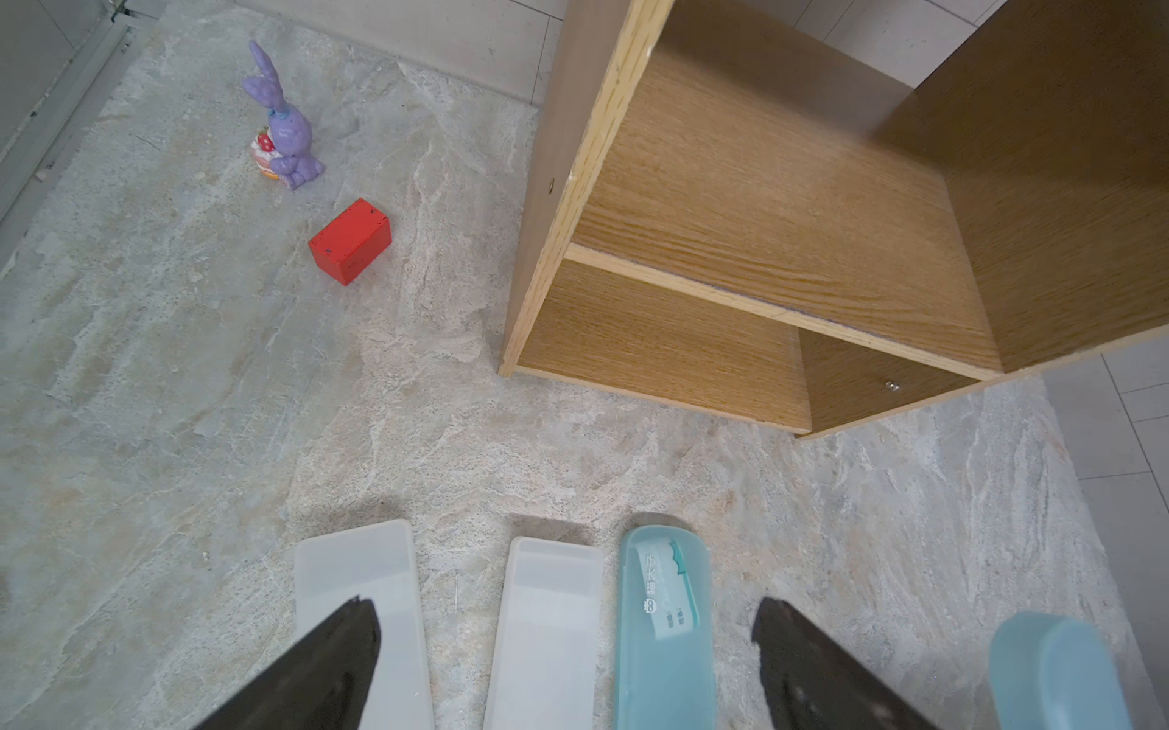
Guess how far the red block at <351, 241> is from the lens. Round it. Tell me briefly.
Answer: Roughly 12 inches from the viewpoint.
